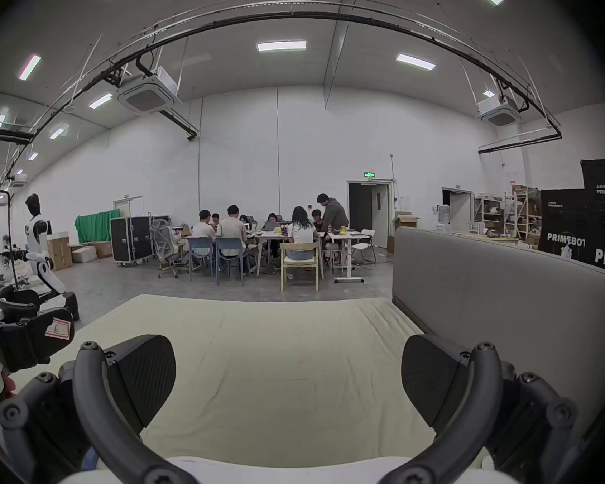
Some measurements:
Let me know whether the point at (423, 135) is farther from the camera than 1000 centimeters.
no
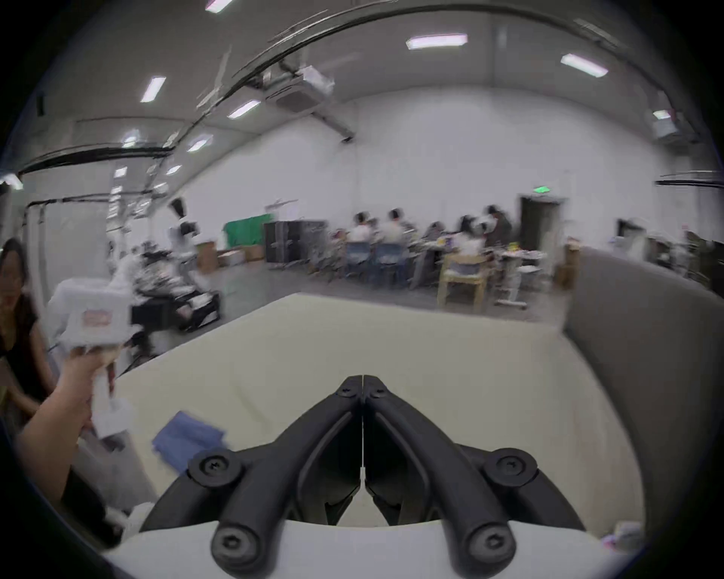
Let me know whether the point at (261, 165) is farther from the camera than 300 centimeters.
yes
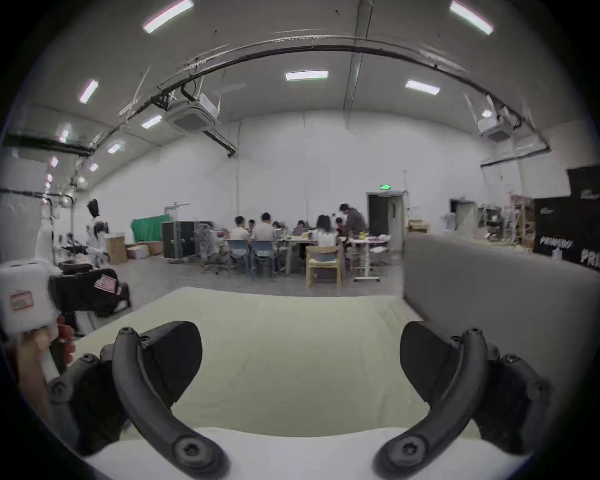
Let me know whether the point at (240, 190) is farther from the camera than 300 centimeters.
yes
